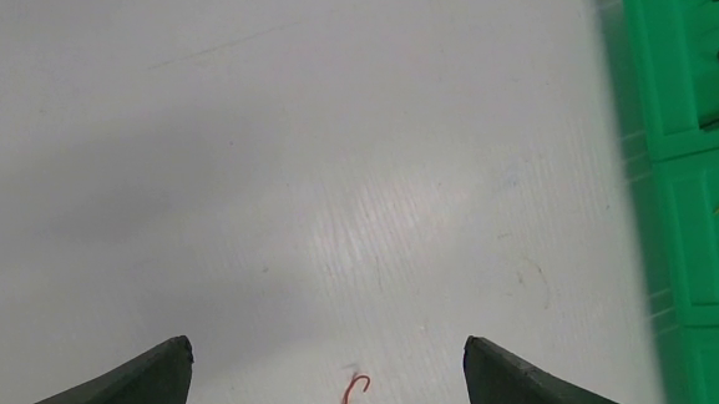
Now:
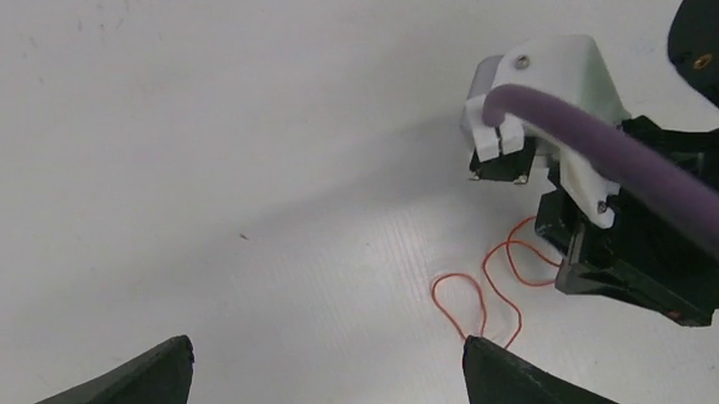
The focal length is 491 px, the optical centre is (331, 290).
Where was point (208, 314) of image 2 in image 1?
out of view
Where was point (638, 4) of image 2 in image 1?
[502, 140]
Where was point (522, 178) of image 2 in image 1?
moved
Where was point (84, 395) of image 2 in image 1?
on the gripper
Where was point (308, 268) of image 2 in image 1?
out of view
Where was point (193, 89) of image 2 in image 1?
[19, 228]
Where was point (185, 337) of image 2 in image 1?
on the gripper
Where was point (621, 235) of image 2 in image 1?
moved
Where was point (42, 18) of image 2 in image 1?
out of view
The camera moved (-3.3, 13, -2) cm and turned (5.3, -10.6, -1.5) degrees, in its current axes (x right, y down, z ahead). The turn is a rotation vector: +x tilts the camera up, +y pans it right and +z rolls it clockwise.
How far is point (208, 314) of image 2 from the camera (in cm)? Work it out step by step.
In image 1: out of view, so can't triangulate
Depth by eye ~ 35.4 cm
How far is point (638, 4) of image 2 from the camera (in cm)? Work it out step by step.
In image 1: (502, 140)
Lens distortion: small
Without the rotation = (502, 140) rotated by (-5.3, 10.6, 1.5) degrees = (610, 184)
Parallax in y = 184 - 4 = 180 px
Pixels from centre = 184 - 290 = -106 px
Depth = (focal length * move down - pixels from centre * move ahead) / parallax = (491 * 13 - (-106) * (-2)) / 180 = (6383 - 212) / 180 = 6171 / 180 = 34.3 cm
